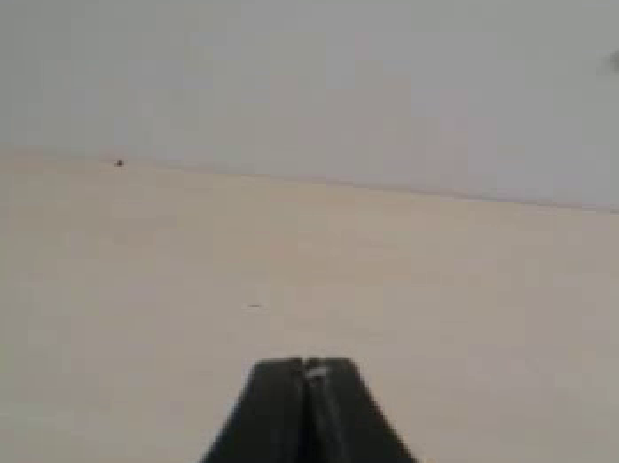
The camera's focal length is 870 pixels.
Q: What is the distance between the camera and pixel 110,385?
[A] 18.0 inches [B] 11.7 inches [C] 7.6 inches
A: [A]
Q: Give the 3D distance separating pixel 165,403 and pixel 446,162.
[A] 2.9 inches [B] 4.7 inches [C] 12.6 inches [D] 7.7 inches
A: [C]
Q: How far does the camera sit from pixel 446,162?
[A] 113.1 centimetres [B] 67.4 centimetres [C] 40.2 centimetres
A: [B]
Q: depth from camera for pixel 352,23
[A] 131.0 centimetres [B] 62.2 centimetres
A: [B]
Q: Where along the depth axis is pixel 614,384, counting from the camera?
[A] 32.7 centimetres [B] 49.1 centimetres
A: [B]
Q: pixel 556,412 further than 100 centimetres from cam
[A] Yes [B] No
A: [B]
